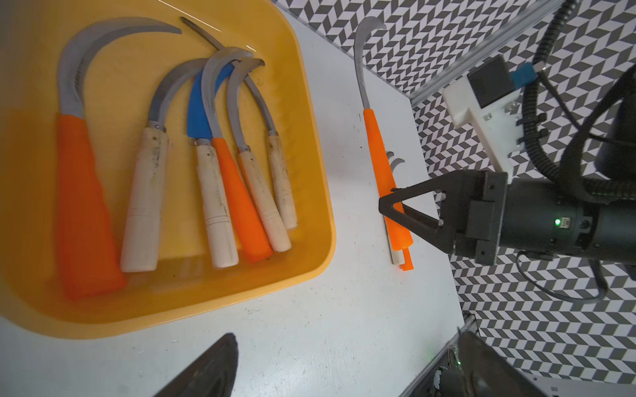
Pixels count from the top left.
[request] how far to strafe and how far to raise or lower to aim at the yellow storage box at (308, 114)
[millimetres] No need to be exact.
[reply] 28 left, then 57 up
[request] From the fingertips, how far forward (along the gripper axis) is the yellow storage box at (308, 114)? [millimetres] No need to be exact. Digits only.
[reply] 257
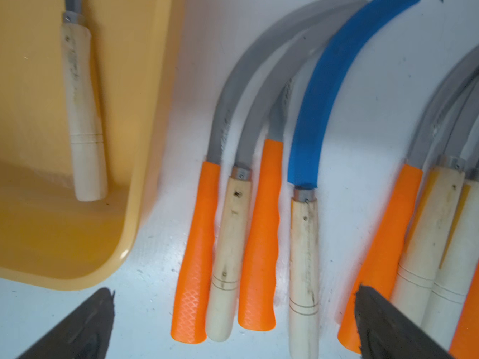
[request] how far to strafe and how far to raise or lower to aim at the blue blade at (327, 87)
[millimetres] No need to be exact.
[reply] 81 right, then 51 up
[request] From the fingertips, how far forward (along the gripper axis) is the blue blade at (327, 87)? [millimetres] No need to be exact. Digits only.
[reply] 118
